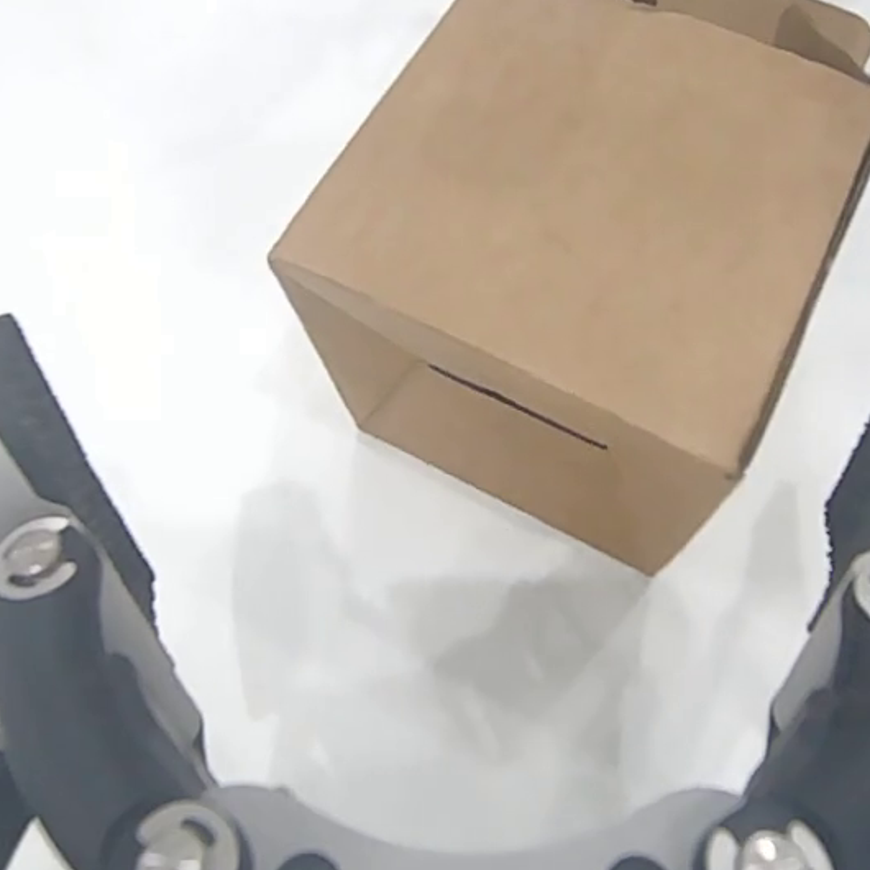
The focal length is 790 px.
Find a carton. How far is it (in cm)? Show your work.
Position in the image: (554, 276)
Opposite edges: (377, 105), (803, 321)
Apparent size = √((803 - 377)² + (321 - 105)²) = 478 px
Physical size ≈ 8.1 cm
Depth = focal length · physical size / apparent size = 790 · 8.1 / 478 = 13.4 cm
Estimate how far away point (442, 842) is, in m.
0.156
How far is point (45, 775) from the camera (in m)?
0.065
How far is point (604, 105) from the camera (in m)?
0.138
